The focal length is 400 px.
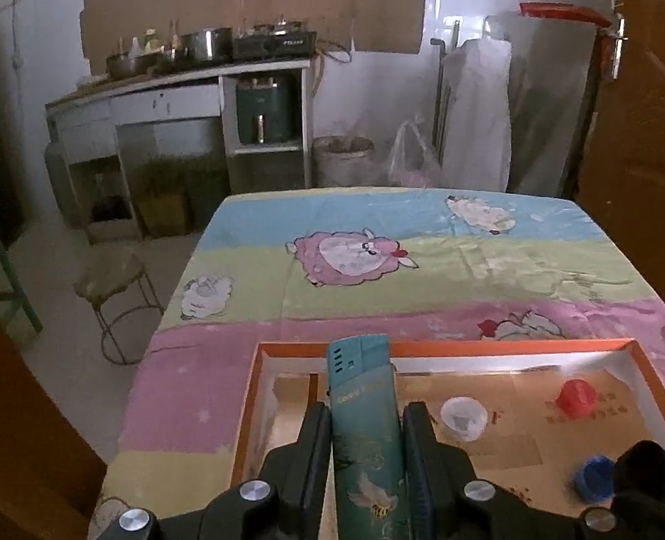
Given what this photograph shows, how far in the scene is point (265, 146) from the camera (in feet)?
5.311

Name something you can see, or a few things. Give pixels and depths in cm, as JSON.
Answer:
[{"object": "counter", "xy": [177, 79], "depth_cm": 135.0}, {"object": "round stool", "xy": [115, 279], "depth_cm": 107.6}]

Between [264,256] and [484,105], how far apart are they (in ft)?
3.694

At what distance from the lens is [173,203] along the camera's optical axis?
1.711m

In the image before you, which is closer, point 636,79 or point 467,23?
point 636,79

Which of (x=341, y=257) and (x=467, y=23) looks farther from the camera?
(x=467, y=23)

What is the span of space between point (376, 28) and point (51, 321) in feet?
6.373

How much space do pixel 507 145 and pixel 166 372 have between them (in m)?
1.357

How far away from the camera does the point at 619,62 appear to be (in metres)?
0.711

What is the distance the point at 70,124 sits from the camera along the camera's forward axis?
1.449 m

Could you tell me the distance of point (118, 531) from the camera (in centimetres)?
6.0

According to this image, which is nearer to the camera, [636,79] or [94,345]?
[636,79]

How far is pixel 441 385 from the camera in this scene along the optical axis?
27.2cm

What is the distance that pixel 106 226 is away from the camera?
69.61 inches

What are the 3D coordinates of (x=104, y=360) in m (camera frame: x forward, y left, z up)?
(1.160, 0.770, -0.279)

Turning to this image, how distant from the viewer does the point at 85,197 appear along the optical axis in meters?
1.715

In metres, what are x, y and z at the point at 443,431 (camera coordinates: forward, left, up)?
(0.238, -0.071, -0.104)

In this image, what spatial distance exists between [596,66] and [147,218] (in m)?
1.863
